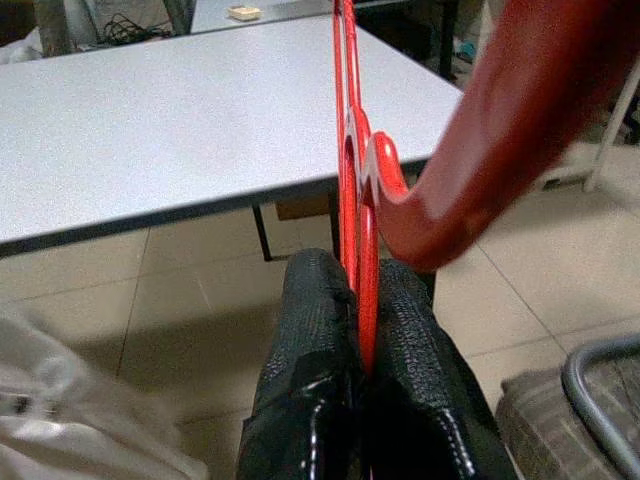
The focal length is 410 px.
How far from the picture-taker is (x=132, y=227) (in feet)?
1.04

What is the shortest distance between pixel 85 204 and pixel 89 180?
4.5 cm

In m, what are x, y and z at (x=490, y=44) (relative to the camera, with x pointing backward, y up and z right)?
(-0.045, 0.022, 0.019)

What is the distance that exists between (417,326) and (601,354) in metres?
0.53

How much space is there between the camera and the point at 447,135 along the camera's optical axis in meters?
0.05

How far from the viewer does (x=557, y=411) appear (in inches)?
17.52

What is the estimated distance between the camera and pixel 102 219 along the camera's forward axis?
311mm

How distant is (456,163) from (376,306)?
0.03m

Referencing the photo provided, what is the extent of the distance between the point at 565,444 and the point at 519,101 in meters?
0.50

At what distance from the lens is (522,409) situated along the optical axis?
469 mm

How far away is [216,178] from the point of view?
34.1 cm

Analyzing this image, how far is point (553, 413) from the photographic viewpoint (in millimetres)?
446

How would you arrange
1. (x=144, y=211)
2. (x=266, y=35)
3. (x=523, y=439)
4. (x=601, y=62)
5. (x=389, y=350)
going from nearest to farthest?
(x=601, y=62) → (x=389, y=350) → (x=144, y=211) → (x=523, y=439) → (x=266, y=35)

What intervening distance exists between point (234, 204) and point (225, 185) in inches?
0.73

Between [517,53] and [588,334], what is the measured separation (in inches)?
45.67

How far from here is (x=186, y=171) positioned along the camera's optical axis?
1.174ft

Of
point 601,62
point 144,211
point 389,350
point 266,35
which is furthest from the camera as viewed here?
point 266,35

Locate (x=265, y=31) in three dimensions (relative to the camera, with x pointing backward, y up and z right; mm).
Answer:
(-786, 402, -106)

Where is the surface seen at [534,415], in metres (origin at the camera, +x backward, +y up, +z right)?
(-0.455, -0.202, 0.244)

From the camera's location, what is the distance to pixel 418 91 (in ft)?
1.48

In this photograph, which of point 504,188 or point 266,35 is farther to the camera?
point 266,35

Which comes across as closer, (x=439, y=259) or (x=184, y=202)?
(x=439, y=259)

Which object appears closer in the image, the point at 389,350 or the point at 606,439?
the point at 389,350
